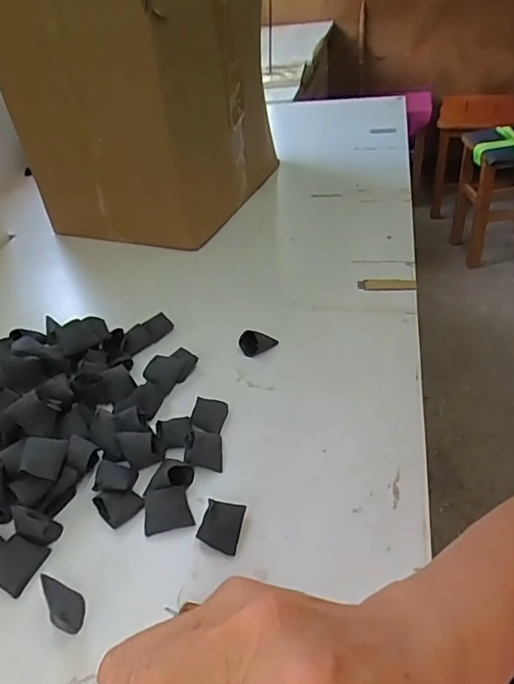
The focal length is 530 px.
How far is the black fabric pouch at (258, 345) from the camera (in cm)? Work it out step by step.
Endpoints: (238, 343), (278, 343)
Physical size ≈ 4.8 cm
Apparent size = 278 − 238 = 40 px
Depth = focal length × physical size / apparent size = 530 × 4.8 / 40 = 63.6 cm
